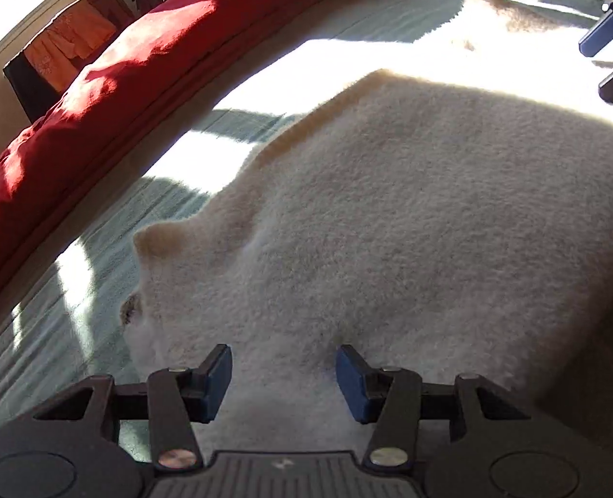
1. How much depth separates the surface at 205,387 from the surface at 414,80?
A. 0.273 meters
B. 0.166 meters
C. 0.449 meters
B. 0.166 meters
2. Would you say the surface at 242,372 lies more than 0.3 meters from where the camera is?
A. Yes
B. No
B. No
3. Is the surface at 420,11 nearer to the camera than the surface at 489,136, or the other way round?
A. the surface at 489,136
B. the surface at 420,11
A. the surface at 489,136
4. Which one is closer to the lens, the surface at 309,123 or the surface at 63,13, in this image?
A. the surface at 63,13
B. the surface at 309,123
B. the surface at 309,123
